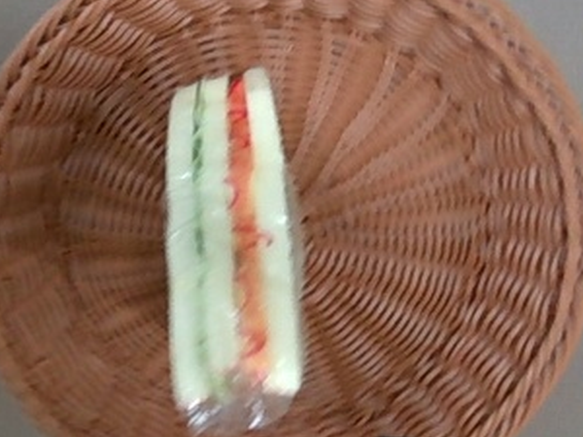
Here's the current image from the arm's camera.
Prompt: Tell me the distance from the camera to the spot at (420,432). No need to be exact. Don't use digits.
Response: Sixteen inches.

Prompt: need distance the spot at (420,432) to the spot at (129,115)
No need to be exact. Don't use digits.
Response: Nine inches.

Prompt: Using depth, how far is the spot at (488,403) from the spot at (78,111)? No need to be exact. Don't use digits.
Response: Ten inches.

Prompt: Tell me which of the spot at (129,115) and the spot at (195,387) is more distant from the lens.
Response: The spot at (129,115).

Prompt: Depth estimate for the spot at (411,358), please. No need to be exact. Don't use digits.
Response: Sixteen inches.

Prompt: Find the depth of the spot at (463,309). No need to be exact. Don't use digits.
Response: Sixteen inches.

